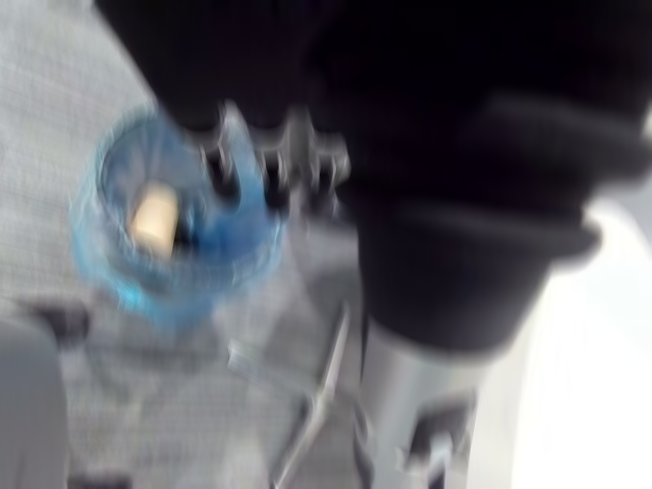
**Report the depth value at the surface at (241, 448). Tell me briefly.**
It's about 60.1 cm away.

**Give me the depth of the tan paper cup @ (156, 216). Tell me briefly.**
51.0 cm.

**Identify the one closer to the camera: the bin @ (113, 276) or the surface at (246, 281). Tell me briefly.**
Should be the bin @ (113, 276).

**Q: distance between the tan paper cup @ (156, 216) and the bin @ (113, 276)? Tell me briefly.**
About 22.6 cm, straight-line.

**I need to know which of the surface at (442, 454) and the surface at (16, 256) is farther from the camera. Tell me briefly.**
Probably the surface at (16, 256).

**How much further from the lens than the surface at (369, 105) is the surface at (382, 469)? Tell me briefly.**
That's about 2.4 cm.

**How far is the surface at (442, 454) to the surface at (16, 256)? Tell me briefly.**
The distance is about 62.9 cm.

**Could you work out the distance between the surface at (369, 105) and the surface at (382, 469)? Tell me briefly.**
Estimated: 8.2 cm.

